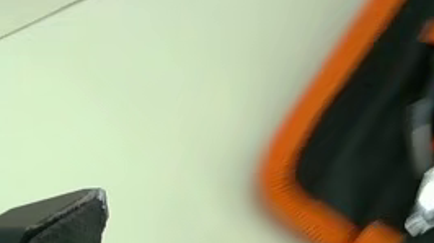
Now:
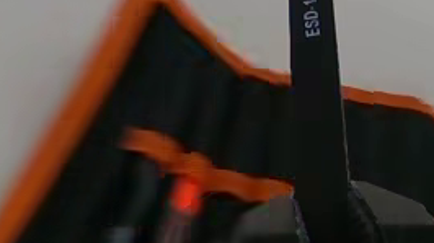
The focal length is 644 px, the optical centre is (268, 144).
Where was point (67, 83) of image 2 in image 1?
out of view
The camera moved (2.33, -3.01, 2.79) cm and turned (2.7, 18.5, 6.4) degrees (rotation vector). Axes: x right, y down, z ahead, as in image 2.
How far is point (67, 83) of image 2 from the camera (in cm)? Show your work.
Match in image 1: out of view, so can't triangulate
Depth by eye: about 23.9 cm
